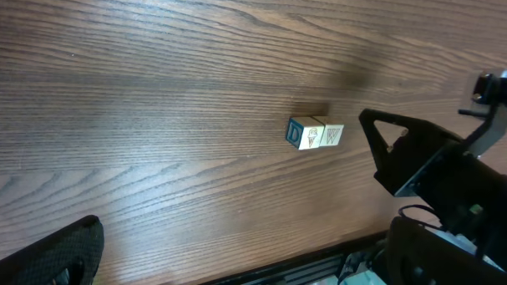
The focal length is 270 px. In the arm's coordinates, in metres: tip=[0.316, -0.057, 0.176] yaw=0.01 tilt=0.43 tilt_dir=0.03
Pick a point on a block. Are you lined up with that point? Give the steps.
Block: at (305, 127)
Spot straight below the gripper: (154, 90)
Gap right in the image ≈ 0.154 m
Gap up in the image ≈ -0.052 m
Image right, in the arm's axes = (cos(yaw), sin(yaw)) = (cos(0.01), sin(0.01)) = (1.000, 0.010)
Image up, in the arm's axes = (-sin(yaw), cos(yaw)) = (-0.010, 1.000)
Move = gap right * image right + gap up * image up = 0.154 * (1.000, 0.010) + (-0.052) * (-0.010, 1.000) = (0.155, -0.050) m
Goal = tip + move = (0.316, -0.057) + (0.155, -0.050) = (0.471, -0.107) m
Distance to move = sqrt(0.155^2 + (-0.050)^2) = 0.163 m
Lined up (within 0.02 m)? 0.163 >= 0.02, so no
